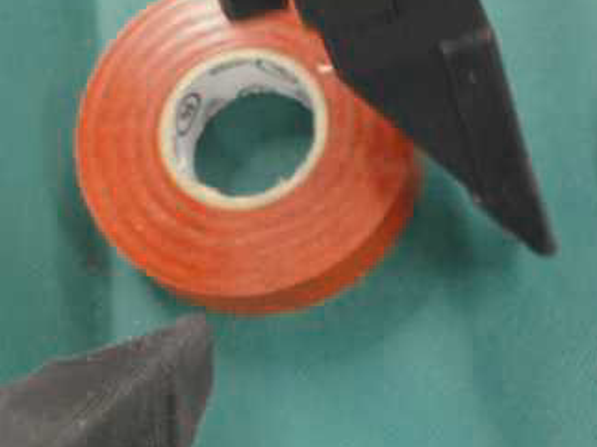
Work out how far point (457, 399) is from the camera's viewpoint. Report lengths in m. 0.246 m
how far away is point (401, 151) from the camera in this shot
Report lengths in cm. 24.5 cm
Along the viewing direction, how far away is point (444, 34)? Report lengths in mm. 193 mm
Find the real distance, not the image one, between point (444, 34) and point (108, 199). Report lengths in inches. 3.6 in
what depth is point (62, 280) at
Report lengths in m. 0.270 m
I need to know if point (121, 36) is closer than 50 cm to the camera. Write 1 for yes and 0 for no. 1
